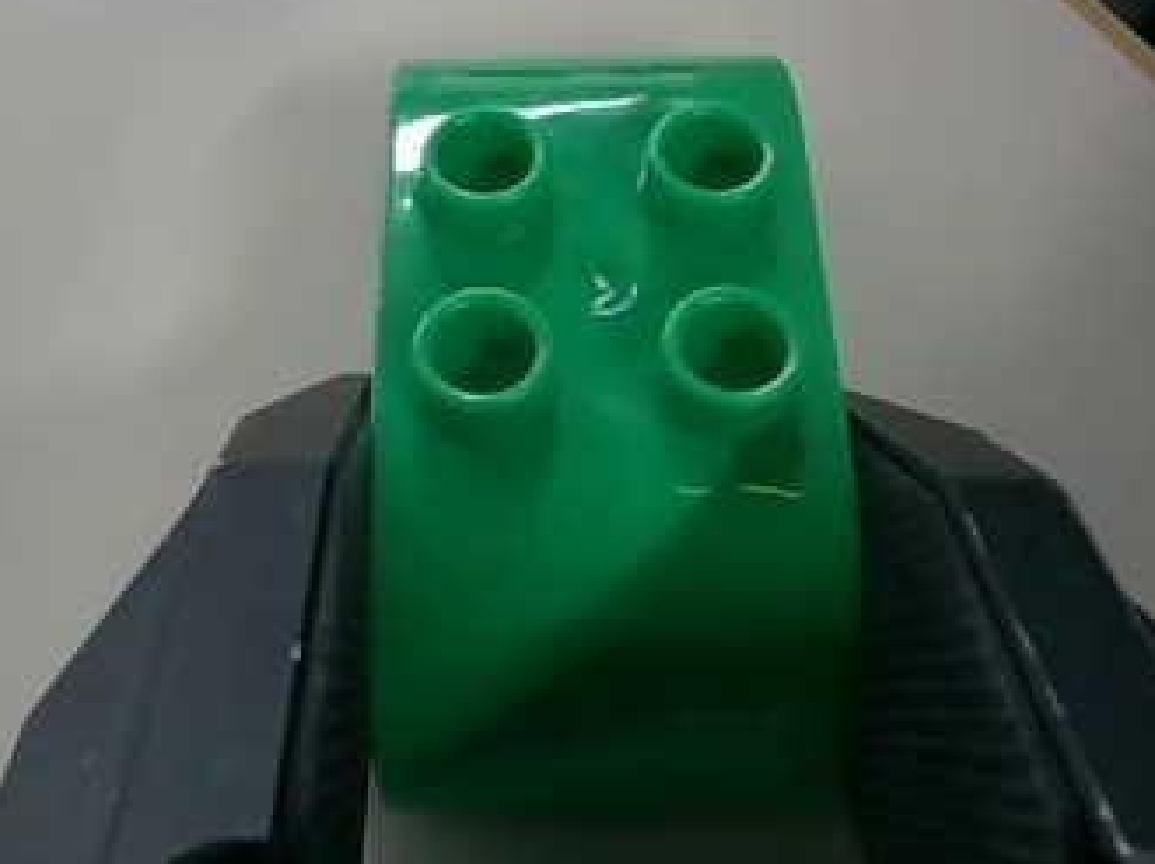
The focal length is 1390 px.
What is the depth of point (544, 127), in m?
0.103
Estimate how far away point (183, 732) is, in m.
0.064
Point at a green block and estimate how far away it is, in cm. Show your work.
Position in the image: (603, 498)
Edge pixels: (376, 438), (848, 438)
Apparent size = 848 - 376 = 472 px
Actual size ≈ 2.9 cm
Distance from the camera = focal length × actual size / apparent size = 1390 × 2.9 / 472 = 8.5 cm
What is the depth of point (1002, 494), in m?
0.076
